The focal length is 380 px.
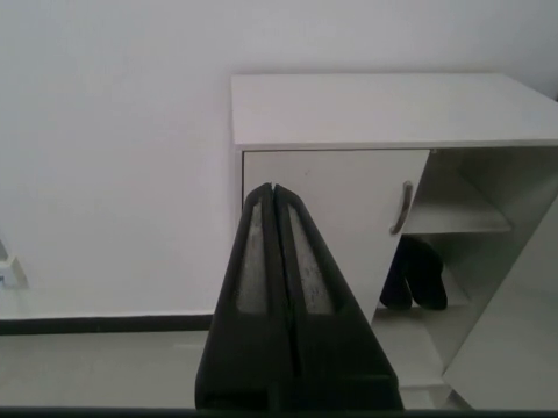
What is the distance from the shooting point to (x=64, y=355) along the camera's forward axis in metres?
0.937

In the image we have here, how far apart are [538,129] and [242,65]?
1.373ft

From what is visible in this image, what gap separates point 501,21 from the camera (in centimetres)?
64.3

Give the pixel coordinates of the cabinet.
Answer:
[394, 110]

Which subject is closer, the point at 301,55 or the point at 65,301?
the point at 301,55

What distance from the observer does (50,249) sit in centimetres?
80.5

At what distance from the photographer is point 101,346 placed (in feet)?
3.160

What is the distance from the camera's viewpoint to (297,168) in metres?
0.449

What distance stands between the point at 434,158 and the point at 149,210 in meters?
0.580

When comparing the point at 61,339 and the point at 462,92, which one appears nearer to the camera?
the point at 462,92

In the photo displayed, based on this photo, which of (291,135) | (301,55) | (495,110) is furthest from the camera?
(301,55)

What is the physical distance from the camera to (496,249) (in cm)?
70.0

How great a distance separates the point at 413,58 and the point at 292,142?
35.7cm

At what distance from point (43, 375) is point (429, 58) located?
1099 mm

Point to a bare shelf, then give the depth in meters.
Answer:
(458, 215), 0.670 meters

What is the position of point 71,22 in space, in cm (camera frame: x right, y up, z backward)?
(-31.4, 28.3, -55.1)

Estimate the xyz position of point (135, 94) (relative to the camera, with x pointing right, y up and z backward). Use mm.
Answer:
(-243, 194, -628)

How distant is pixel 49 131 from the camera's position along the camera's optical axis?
64.4 cm

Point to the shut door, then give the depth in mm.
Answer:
(330, 221), 510 mm

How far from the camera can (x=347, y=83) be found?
1.956 feet
